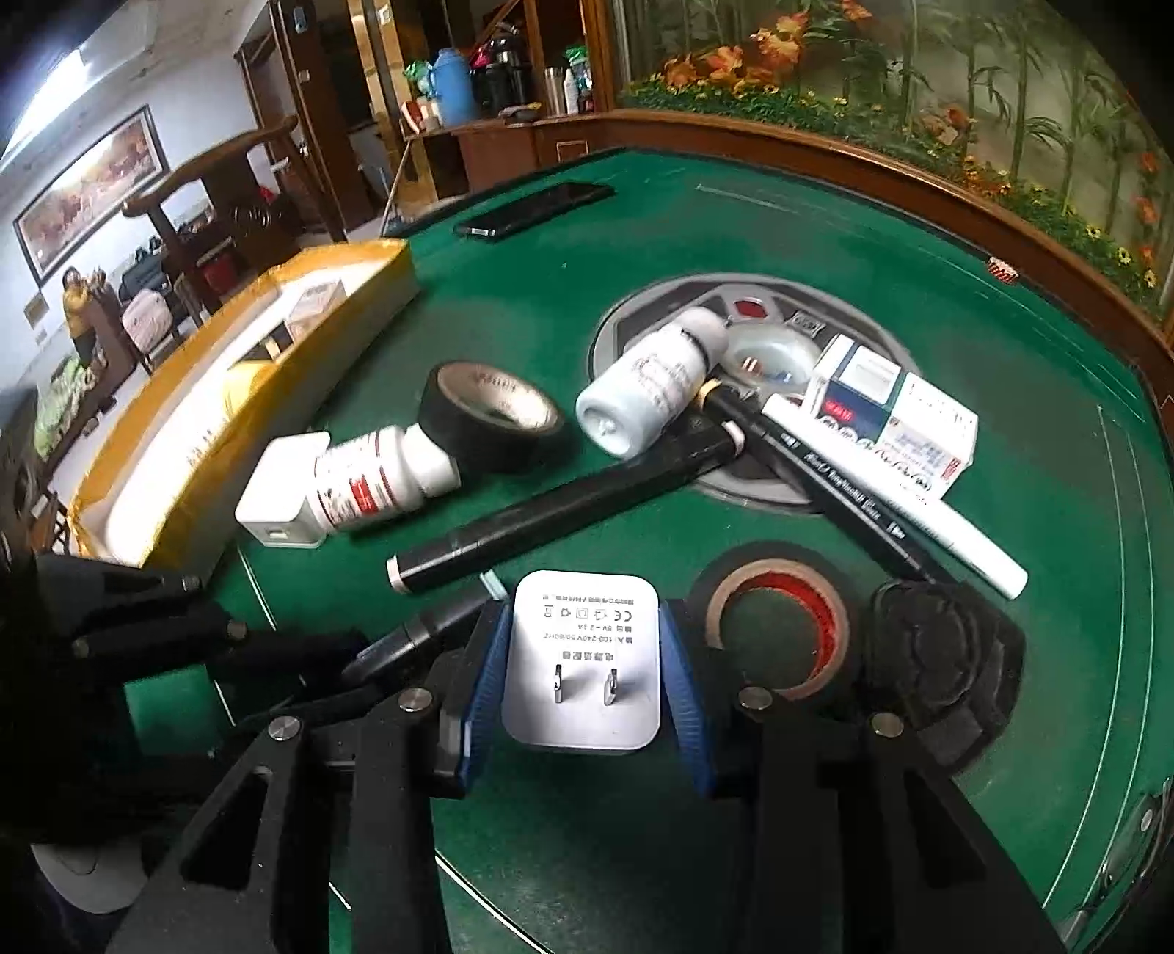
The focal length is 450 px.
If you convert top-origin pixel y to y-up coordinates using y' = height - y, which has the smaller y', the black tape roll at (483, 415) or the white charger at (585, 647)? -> the white charger
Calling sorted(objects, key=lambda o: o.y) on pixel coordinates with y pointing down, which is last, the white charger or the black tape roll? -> the white charger
